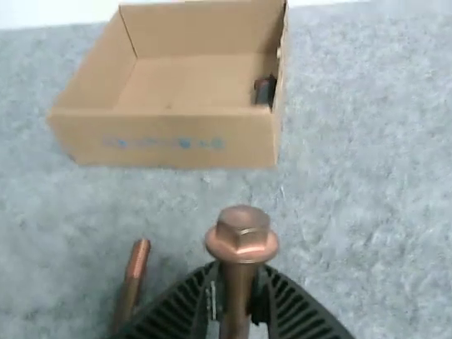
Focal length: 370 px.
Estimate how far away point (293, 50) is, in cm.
35.7
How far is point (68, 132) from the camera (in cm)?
25.6
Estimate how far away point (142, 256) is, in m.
0.225
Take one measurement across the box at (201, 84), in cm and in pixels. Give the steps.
Actual span ≈ 15.4 cm
Endpoints: (68, 84), (282, 84)
Span in pixels = 282 - 68 = 214 px
